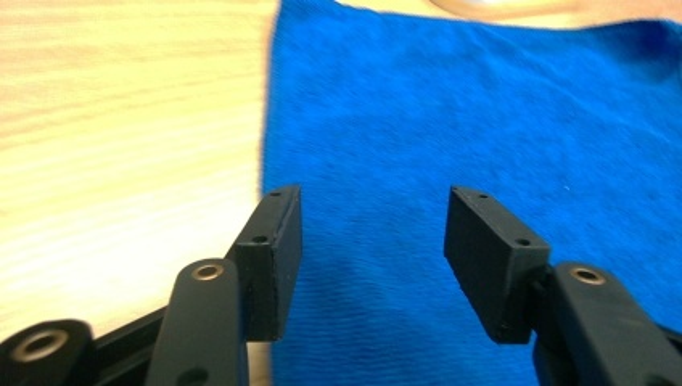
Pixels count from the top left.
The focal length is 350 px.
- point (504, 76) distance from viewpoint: 23 cm
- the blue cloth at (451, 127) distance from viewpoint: 19 cm
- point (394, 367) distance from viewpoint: 13 cm
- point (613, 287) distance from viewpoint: 6 cm
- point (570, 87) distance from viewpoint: 24 cm
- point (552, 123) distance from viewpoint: 21 cm
